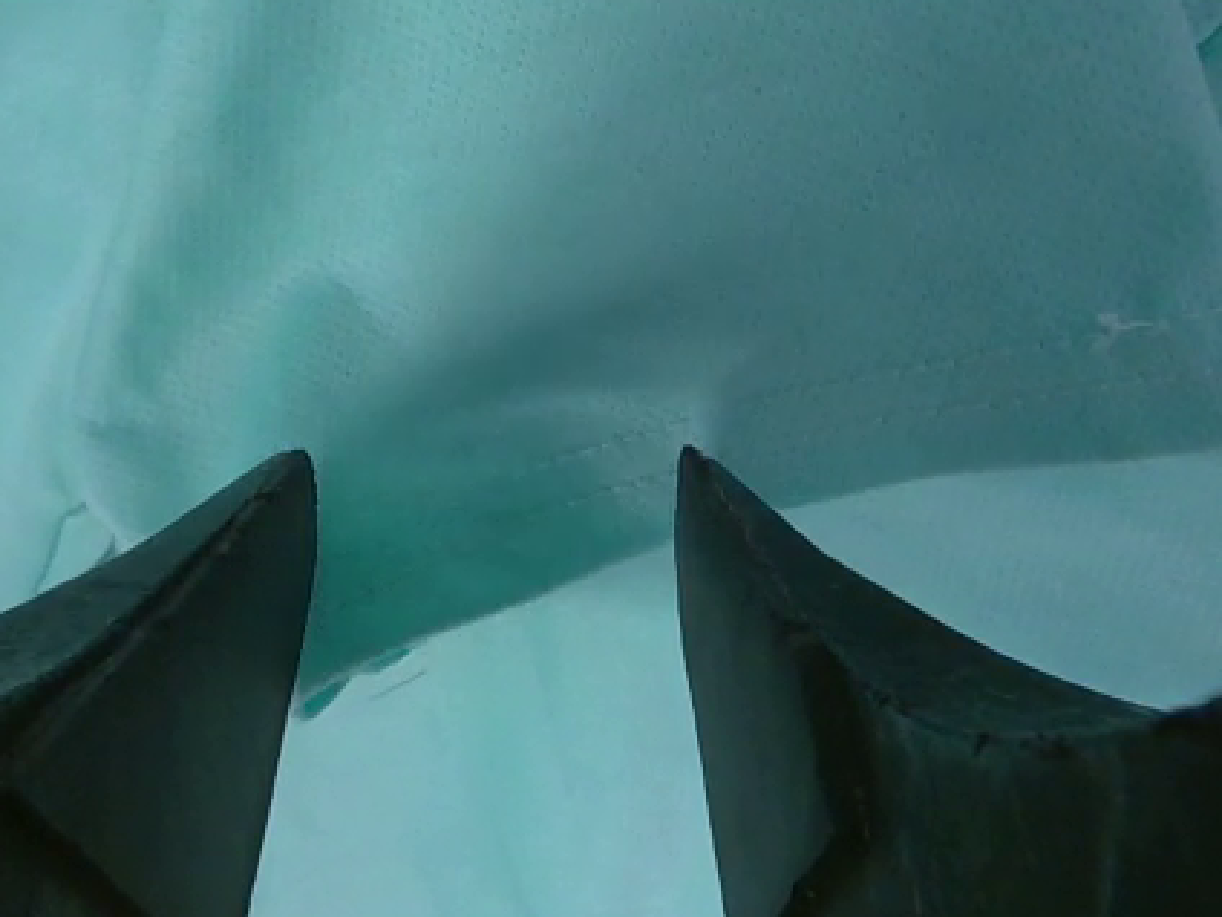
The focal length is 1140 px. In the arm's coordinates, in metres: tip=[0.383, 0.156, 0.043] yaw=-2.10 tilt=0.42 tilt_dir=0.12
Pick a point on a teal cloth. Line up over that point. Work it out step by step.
Teal cloth: at (485, 82)
Where the gripper would land: (508, 446)
Error right in the image ≈ -0.004 m
Error up in the image ≈ 0.049 m
Image right, in the arm's axes = (cos(yaw), sin(yaw)) = (cos(-2.10), sin(-2.10)) = (-0.505, -0.863)
Image up, in the arm's axes = (-sin(yaw), cos(yaw)) = (0.863, -0.505)
Move = error right × image right + error up × image up = -0.004 × (-0.505, -0.863) + 0.049 × (0.863, -0.505) = (0.044, -0.021) m
New position = tip + move = (0.383, 0.156) + (0.044, -0.021) = (0.427, 0.135) m
Length of the move = √(0.044² + (-0.021)²) = 0.049 m
Lined up before moving (within 0.02 m)? 0.049 ≥ 0.02, so no
